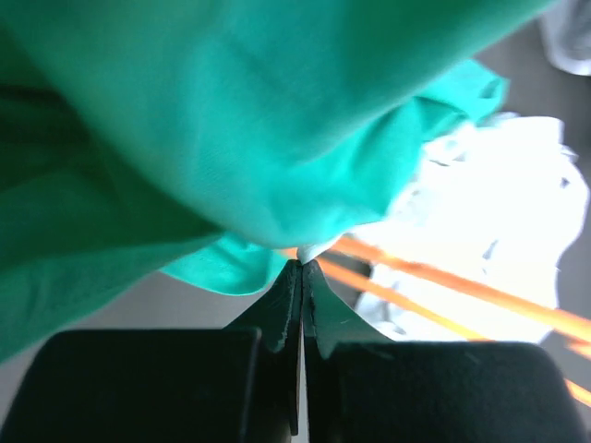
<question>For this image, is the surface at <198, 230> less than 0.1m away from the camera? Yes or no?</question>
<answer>no</answer>
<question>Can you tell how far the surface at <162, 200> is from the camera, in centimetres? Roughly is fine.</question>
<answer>roughly 16cm</answer>
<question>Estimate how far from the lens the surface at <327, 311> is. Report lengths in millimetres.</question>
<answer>roughly 91mm</answer>
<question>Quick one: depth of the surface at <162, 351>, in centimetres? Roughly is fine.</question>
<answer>roughly 3cm</answer>
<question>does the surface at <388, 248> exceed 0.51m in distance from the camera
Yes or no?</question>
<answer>no</answer>
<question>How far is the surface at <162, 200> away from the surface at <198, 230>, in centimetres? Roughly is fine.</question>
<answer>roughly 2cm</answer>
